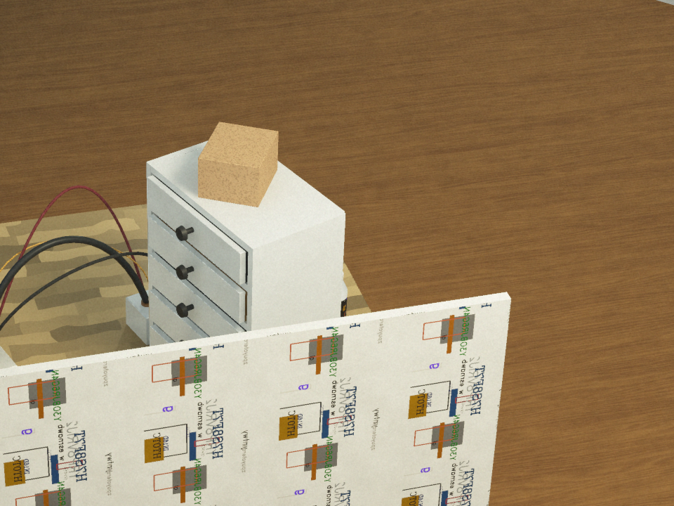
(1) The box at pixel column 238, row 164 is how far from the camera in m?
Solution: 3.43 m
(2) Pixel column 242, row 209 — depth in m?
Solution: 3.46 m
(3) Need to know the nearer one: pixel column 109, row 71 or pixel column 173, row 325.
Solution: Pixel column 173, row 325
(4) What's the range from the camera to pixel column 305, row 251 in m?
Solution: 3.44 m
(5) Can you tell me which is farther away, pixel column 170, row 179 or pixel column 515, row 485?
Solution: Pixel column 515, row 485
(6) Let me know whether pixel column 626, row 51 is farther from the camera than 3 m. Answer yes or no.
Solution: Yes
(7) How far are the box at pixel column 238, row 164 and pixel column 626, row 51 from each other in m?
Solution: 3.36 m
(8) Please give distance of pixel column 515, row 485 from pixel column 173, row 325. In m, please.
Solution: 1.35 m
